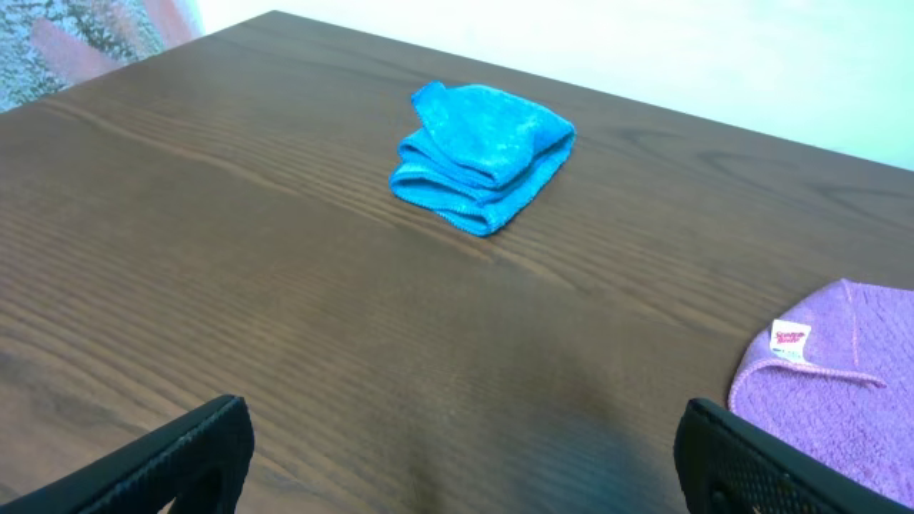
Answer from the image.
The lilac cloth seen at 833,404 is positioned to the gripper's right.
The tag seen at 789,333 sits 297 mm from the gripper's fingertips.
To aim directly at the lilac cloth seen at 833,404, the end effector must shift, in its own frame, down.
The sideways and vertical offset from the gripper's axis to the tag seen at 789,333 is 215 mm to the right and 104 mm down.
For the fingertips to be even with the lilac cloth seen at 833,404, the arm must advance 137 mm.
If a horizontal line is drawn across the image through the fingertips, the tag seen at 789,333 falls above it.
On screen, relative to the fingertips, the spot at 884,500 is lower.
